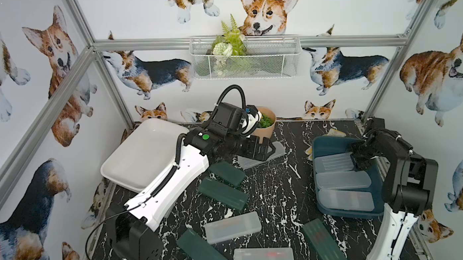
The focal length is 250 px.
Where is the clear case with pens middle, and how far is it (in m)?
(219, 230), 0.887 m
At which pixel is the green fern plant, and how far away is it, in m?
(230, 43), 0.839 m
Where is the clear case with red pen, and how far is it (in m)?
(265, 259), 0.824 m
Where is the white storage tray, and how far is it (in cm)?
(129, 163), 109.0 cm
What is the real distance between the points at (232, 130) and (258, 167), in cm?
48.9
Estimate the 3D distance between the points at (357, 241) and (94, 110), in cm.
108.1
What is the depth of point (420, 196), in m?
0.584
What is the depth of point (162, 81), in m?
1.103
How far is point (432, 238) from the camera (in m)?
0.876
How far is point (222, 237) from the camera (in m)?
0.873
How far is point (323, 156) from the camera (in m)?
1.057
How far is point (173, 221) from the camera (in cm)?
92.1
